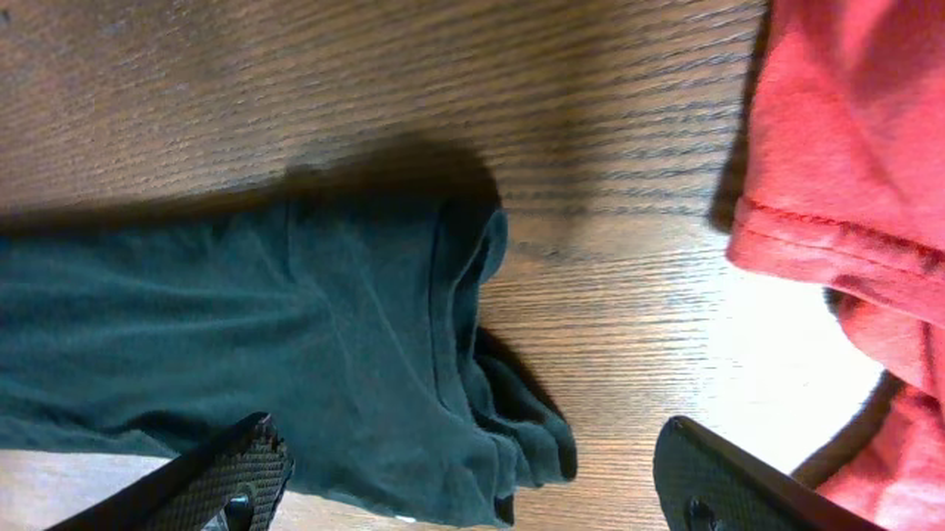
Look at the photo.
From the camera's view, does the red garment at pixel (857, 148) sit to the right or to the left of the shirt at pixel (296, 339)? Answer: right
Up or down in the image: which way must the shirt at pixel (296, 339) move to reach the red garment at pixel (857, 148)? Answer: up
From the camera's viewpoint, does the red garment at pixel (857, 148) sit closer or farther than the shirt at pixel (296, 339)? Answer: closer
